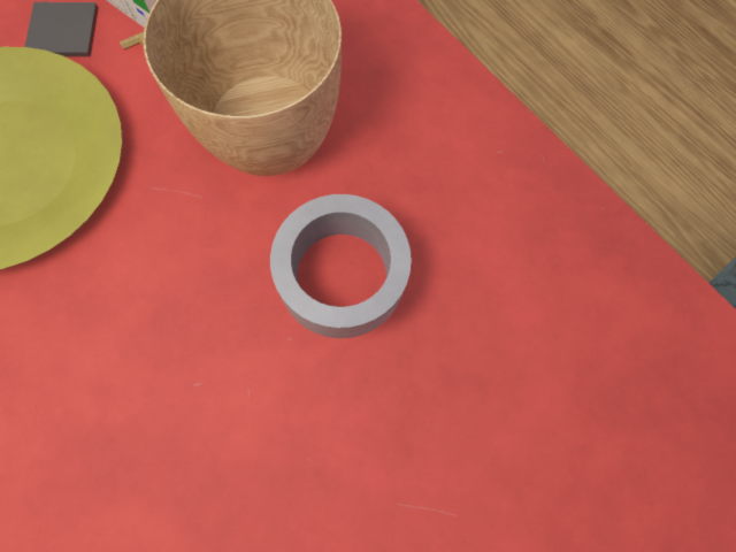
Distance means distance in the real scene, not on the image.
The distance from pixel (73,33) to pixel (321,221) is 31.8 cm.
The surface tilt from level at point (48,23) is 0 degrees.
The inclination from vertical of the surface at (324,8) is 1 degree.
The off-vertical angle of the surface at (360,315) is 90 degrees.
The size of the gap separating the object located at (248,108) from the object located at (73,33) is 12.6 cm.
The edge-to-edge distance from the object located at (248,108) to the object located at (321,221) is 4.2 cm.
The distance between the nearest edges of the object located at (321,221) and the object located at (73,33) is 27.2 cm.
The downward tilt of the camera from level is 73 degrees.
